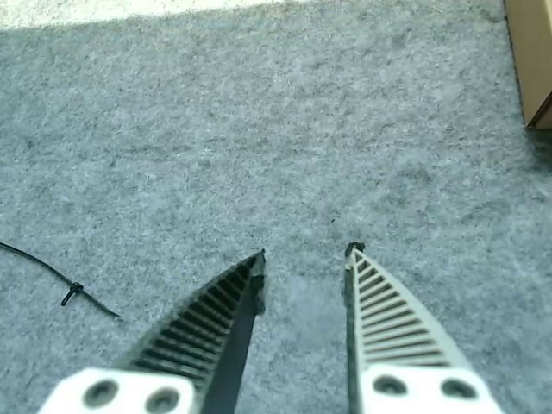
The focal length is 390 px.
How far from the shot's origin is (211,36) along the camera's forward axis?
0.259 m

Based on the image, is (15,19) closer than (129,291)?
No

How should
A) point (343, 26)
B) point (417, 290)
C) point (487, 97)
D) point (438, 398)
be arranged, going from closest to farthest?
point (438, 398) < point (417, 290) < point (487, 97) < point (343, 26)

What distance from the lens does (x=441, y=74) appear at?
21.4 centimetres

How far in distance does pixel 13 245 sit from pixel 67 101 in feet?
0.333

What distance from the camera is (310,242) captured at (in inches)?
7.78

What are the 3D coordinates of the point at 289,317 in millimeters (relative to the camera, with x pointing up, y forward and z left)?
(-54, 188, -7)

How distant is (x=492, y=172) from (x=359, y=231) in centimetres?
7.0

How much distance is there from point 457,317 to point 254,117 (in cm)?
14.9

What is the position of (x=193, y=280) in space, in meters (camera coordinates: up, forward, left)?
(-0.039, 0.204, 0.043)

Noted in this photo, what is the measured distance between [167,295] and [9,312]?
9.7 cm

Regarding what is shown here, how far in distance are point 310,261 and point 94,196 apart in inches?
5.43

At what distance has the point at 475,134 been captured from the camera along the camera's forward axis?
0.198 meters

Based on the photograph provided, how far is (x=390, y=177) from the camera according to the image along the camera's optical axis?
20.0 cm

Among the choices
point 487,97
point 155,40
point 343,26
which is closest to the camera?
point 487,97

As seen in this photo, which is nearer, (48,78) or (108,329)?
(108,329)

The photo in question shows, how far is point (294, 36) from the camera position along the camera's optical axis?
0.244m

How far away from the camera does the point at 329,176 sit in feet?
0.681

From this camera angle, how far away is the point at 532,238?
0.581ft

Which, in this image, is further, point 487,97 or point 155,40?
point 155,40

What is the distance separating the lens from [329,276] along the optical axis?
0.624 feet

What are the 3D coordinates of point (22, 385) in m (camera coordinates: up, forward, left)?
(-0.095, 0.205, 0.134)

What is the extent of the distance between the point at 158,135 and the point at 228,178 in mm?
58
